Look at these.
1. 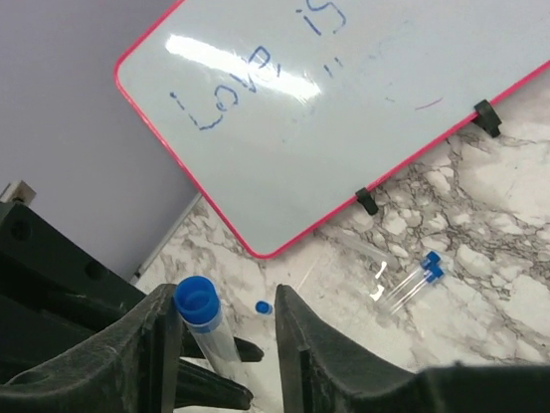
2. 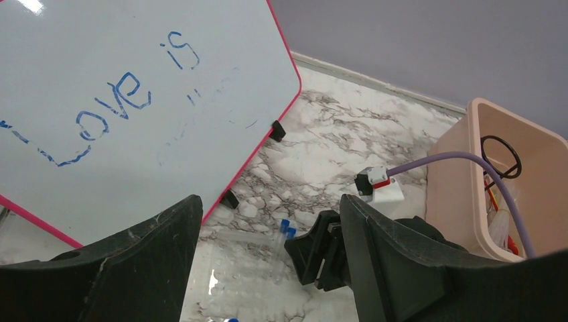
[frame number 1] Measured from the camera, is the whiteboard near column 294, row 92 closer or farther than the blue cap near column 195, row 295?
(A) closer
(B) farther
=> B
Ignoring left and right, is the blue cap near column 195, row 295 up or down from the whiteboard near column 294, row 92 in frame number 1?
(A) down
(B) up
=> A
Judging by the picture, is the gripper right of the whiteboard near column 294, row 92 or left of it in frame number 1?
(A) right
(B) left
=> B
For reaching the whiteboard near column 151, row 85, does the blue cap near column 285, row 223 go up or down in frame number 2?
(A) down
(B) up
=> B
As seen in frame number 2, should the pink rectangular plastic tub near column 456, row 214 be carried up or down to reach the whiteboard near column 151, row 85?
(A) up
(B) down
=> A
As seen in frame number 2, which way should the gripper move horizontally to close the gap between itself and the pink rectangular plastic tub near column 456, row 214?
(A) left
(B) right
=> B
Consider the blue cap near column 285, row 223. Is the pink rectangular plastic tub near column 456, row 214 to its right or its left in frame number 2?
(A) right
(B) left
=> A
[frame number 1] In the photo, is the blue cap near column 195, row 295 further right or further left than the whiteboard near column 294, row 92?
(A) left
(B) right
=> A
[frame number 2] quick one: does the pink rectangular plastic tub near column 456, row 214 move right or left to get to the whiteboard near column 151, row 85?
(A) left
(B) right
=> A
